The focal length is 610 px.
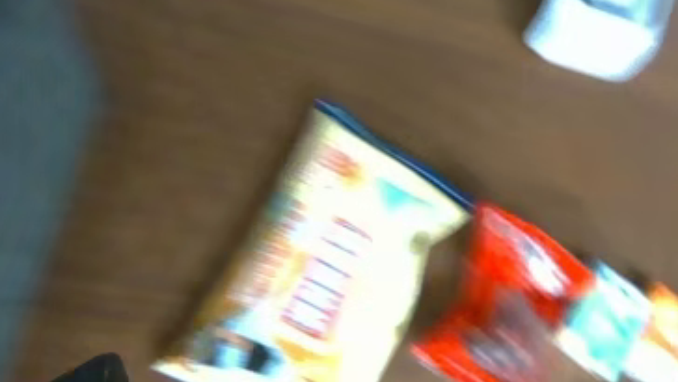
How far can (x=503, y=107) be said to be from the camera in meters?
0.514

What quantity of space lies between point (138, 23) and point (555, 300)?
39.3 centimetres

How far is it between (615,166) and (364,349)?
27.6 centimetres

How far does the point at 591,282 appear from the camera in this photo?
46.3 cm

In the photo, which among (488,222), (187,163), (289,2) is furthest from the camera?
(289,2)

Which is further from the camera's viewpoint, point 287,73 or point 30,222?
point 287,73

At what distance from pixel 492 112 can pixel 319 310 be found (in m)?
0.223

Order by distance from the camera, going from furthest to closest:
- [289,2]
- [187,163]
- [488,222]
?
[289,2]
[187,163]
[488,222]

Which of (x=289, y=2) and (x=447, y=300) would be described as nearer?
(x=447, y=300)

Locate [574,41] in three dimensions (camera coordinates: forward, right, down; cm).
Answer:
(48.5, 19.9, -12.6)

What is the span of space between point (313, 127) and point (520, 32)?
209 mm

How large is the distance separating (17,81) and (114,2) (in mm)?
97

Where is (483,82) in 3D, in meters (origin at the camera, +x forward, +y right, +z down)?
(0.516, 0.127, -0.095)

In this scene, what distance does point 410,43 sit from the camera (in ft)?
1.692

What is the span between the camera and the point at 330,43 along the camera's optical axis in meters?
0.507

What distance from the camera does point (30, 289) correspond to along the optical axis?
1.477ft

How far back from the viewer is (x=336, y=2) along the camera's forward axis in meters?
0.515

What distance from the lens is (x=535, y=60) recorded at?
525 mm

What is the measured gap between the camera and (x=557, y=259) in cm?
45.1

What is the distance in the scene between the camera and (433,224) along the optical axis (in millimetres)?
454

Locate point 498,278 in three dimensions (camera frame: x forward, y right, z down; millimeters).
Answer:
(443, 120, 66)

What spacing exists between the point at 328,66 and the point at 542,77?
0.630 ft

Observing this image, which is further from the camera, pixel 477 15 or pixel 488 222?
pixel 477 15
